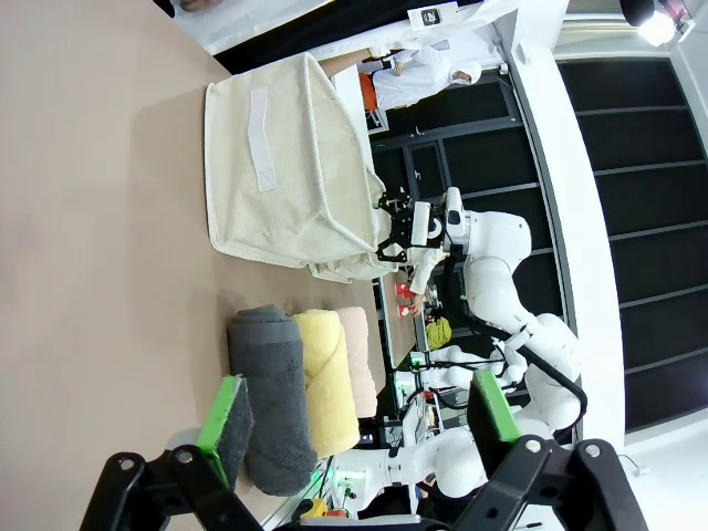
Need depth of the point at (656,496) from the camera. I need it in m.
2.283 meters

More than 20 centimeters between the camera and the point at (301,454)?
yes

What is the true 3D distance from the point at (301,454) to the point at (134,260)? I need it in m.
0.254 meters

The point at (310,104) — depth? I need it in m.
0.416 meters

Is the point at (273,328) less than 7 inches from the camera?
no

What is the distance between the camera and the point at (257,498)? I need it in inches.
15.9 inches

